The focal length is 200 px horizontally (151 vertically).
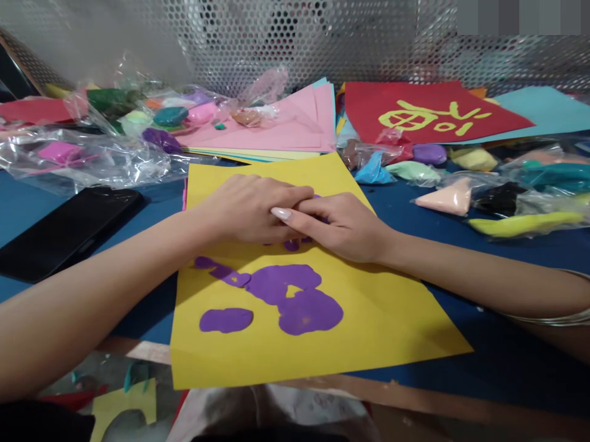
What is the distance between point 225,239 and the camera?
0.150 metres

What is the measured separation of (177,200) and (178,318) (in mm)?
182

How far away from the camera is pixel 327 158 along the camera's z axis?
11.41 inches

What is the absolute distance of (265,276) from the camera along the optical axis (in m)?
0.172

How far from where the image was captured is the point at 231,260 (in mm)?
180

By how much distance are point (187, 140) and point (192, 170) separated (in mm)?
133

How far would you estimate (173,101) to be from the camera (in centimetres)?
35.8

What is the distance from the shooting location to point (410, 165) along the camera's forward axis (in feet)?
0.884

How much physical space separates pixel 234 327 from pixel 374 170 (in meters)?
0.272

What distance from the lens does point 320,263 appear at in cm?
18.8

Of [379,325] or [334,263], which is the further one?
[334,263]

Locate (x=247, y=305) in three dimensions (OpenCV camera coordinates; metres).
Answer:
(-0.040, 0.092, 0.155)

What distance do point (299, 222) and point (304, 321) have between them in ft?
0.335

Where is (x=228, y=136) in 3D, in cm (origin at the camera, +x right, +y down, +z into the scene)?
(-11.8, -19.6, 33.3)

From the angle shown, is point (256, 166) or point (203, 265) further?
point (256, 166)

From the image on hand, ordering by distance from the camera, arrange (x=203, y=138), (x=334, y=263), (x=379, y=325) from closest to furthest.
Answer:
(x=379, y=325) → (x=334, y=263) → (x=203, y=138)

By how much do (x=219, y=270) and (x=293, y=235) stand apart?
3.20 inches

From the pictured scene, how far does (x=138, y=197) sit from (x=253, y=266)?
0.187m

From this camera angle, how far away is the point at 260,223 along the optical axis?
0.509 feet

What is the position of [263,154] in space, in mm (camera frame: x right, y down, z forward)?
(-51, -138, 302)

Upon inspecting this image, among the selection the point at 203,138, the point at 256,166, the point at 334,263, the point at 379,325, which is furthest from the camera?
the point at 203,138

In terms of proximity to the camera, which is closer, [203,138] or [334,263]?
[334,263]

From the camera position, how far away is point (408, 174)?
27.6cm
